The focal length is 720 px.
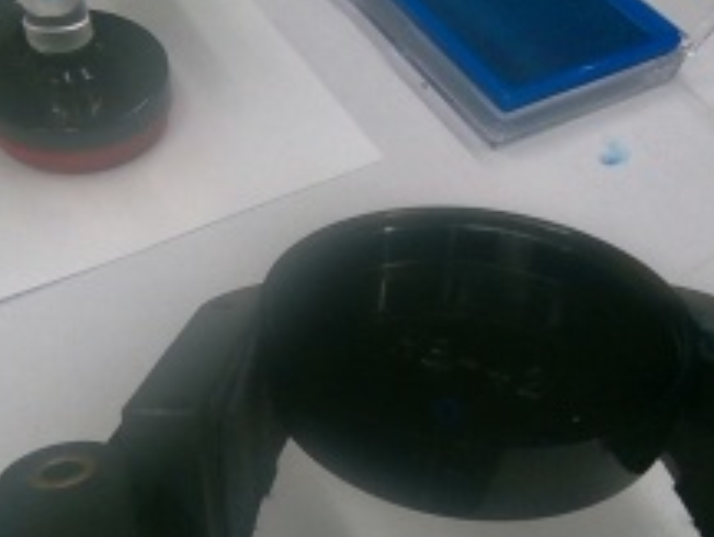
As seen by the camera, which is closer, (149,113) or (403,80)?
(149,113)

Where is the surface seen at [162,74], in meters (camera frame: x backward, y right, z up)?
(-0.207, -0.053, 0.054)

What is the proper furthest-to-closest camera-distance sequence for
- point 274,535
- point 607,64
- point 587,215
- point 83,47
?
point 607,64
point 587,215
point 83,47
point 274,535

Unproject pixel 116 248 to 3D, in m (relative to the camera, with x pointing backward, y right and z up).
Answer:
(-0.190, -0.061, 0.005)

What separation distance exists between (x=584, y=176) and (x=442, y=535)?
0.12 metres

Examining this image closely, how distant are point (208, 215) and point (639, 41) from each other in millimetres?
158

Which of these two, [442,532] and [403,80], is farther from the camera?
[403,80]

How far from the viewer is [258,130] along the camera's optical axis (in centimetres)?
22.2

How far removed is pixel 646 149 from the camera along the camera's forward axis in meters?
0.23

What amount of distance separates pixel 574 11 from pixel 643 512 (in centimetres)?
17.4

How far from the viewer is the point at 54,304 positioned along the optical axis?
0.583ft

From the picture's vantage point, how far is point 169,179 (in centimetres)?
20.6

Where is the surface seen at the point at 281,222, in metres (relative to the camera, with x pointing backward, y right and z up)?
(-0.200, -0.020, 0.012)

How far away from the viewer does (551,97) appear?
225 mm

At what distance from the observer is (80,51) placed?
192 millimetres

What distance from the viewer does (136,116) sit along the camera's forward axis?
0.20 meters

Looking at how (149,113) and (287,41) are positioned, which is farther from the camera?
(287,41)

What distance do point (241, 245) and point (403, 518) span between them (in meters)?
0.08

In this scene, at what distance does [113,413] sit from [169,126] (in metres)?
0.09

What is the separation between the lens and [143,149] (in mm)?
209

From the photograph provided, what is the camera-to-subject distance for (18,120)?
190 millimetres

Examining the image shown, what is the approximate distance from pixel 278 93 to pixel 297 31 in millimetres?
34

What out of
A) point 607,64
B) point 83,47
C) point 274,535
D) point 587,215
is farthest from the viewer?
point 607,64
